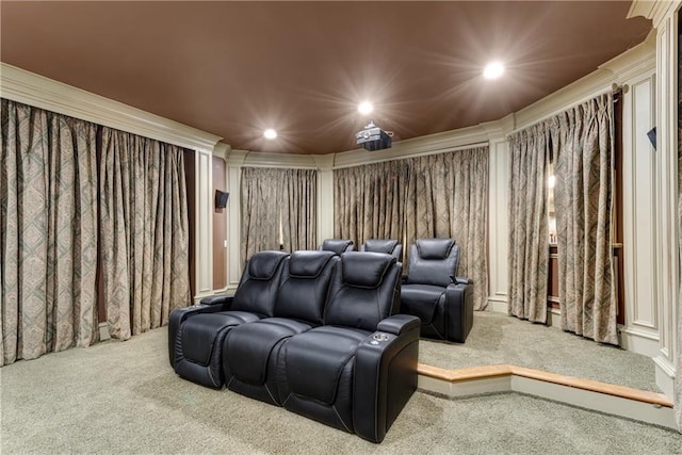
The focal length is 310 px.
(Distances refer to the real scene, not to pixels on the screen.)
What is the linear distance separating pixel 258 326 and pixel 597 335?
9.91 ft

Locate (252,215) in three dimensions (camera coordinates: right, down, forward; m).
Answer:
(-1.59, -0.21, 5.58)

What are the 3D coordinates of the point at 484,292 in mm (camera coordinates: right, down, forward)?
(1949, 884, 4246)

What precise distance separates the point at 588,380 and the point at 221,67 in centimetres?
367

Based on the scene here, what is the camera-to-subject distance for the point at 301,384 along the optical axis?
6.21 feet

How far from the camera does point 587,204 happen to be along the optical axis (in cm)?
300

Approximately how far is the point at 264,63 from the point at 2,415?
3.04 metres

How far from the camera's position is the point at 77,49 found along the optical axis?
2.39 m

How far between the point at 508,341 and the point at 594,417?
1044 mm

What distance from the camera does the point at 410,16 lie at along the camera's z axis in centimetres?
205

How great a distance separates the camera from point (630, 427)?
6.06ft

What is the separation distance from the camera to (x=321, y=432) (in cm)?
183

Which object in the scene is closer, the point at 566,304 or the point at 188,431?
the point at 188,431

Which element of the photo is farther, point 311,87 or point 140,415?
point 311,87

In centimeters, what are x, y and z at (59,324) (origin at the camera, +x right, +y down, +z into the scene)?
(-267, 92, 296)

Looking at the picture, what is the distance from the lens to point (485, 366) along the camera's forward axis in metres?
2.42

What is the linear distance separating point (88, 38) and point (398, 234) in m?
4.16

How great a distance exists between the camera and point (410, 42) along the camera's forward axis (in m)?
2.32

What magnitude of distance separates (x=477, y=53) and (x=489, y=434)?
8.79 feet

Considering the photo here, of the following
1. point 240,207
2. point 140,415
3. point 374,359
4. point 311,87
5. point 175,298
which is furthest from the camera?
point 240,207

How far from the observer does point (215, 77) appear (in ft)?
9.34

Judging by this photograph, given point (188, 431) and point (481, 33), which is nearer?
point (188, 431)

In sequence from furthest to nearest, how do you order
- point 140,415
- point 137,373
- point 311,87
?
point 311,87 → point 137,373 → point 140,415
